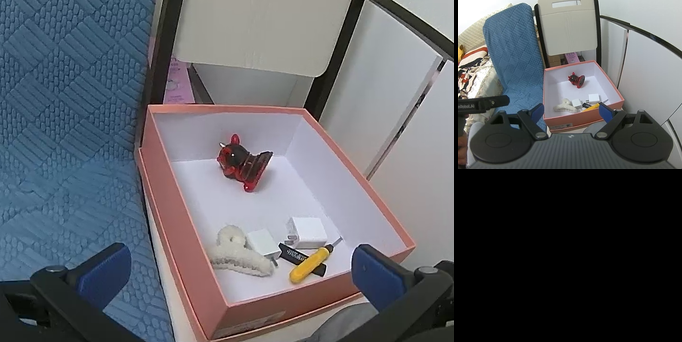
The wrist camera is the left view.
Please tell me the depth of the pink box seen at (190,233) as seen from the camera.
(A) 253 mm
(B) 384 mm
(B) 384 mm
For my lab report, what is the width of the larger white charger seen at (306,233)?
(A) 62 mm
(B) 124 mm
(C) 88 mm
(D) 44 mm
(A) 62 mm
